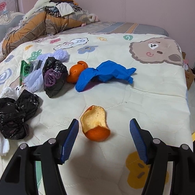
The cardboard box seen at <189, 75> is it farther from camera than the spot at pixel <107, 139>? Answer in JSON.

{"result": true}

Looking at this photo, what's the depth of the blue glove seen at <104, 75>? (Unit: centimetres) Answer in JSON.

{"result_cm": 19.8}

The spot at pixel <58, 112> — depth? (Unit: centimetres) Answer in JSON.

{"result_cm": 18.3}

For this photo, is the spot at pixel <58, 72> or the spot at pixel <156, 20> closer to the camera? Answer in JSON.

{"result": "spot at pixel <58, 72>"}

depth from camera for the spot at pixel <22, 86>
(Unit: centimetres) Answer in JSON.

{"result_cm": 25.8}

